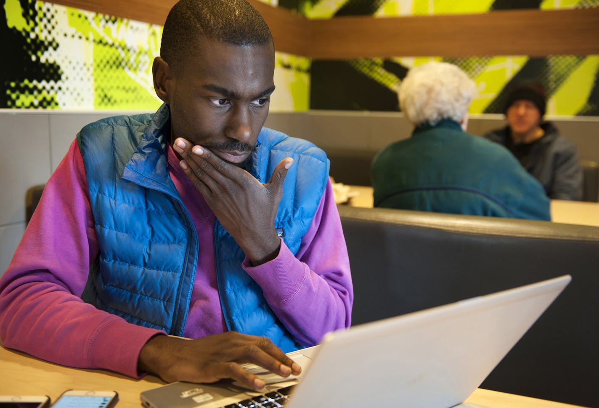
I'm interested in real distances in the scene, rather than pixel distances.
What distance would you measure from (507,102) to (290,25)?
5.36 feet

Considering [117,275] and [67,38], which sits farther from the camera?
[67,38]

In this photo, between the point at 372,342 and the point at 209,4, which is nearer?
the point at 372,342

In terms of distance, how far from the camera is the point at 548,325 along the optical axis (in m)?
1.58

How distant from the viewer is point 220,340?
32.3 inches

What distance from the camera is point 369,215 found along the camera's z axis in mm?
1771

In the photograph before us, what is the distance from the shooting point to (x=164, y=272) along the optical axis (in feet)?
3.44

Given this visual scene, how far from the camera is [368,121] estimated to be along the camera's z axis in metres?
4.50

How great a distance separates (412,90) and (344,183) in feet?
6.00

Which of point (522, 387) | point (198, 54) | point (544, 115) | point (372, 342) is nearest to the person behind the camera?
point (372, 342)

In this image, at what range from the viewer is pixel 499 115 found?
166 inches

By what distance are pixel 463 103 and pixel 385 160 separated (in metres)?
0.40

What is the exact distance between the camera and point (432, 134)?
2234mm

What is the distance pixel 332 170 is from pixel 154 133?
10.3ft

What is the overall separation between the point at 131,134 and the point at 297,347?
0.55m

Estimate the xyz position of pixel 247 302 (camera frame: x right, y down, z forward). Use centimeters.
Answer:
(-10, 19, 107)

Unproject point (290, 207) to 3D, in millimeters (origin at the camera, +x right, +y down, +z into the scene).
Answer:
(-17, 8, 1122)

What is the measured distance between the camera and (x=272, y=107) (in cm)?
380

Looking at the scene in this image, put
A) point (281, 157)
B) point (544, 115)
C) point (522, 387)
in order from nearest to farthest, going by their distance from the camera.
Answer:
point (281, 157)
point (522, 387)
point (544, 115)

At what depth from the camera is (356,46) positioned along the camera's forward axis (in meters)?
4.50

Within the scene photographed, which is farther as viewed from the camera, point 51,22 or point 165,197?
point 51,22

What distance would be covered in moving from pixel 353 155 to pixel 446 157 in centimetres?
204

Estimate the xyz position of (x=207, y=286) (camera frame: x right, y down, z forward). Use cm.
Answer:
(-17, 16, 106)
